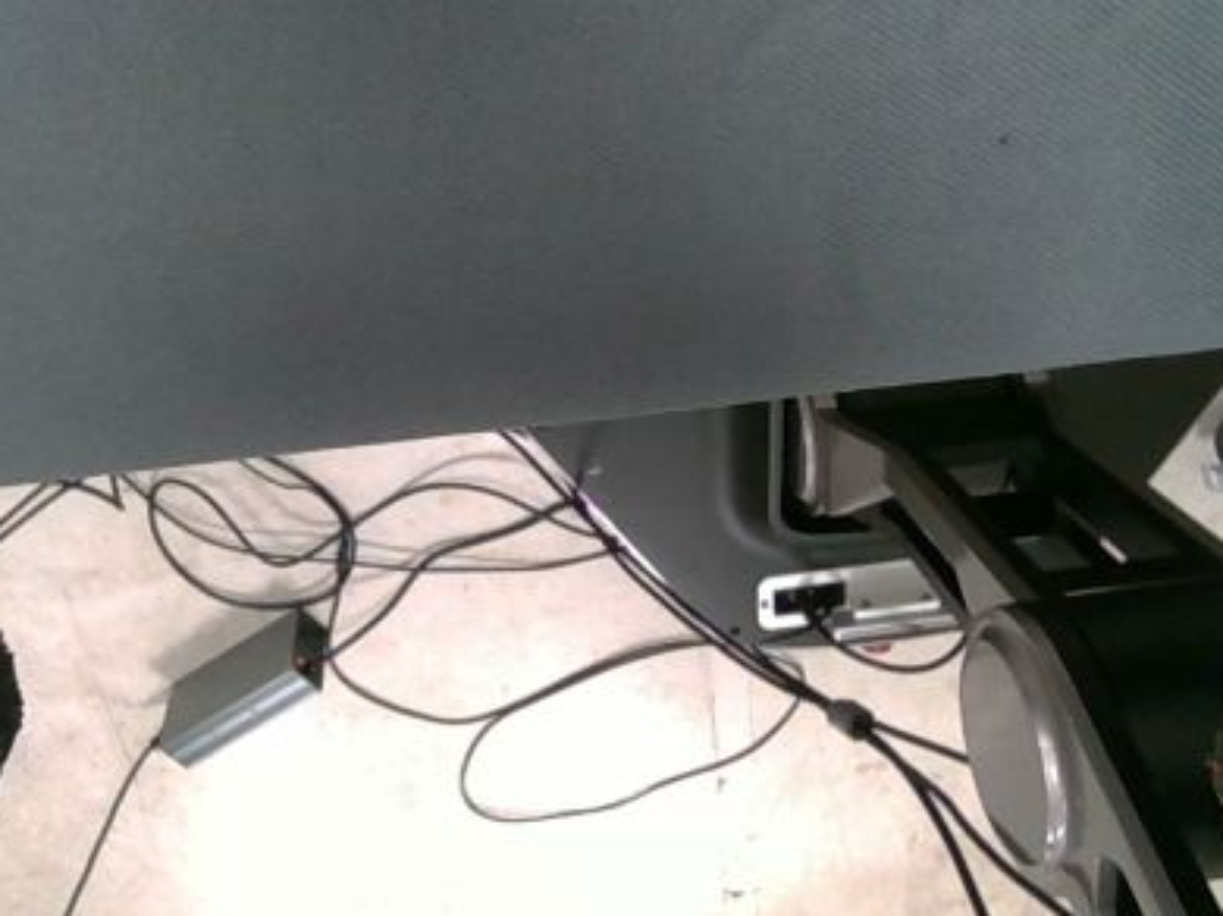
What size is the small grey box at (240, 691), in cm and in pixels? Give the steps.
True size ≈ 22.1 cm
Edges: (161, 742), (325, 637)
Apparent size = √((325 - 161)² + (742 - 637)²) = 195 px
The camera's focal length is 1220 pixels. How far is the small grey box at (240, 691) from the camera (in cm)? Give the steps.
Depth = focal length × true size / apparent size = 1220 × 22.1 / 195 = 138.3 cm
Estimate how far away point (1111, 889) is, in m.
0.453
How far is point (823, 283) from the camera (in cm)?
19.7
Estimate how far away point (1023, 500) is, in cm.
78.3
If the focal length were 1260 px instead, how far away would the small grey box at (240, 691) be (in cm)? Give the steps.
Depth = focal length × true size / apparent size = 1260 × 22.1 / 195 = 142.8 cm
